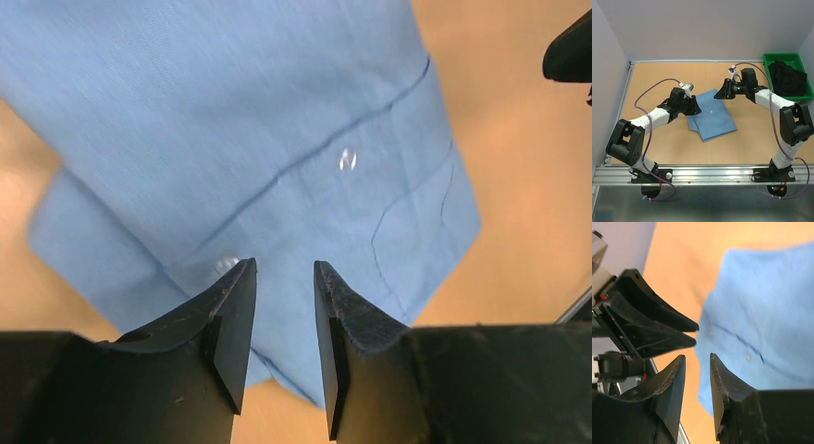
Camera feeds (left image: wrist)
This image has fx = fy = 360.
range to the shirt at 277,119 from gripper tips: 3.5 inches
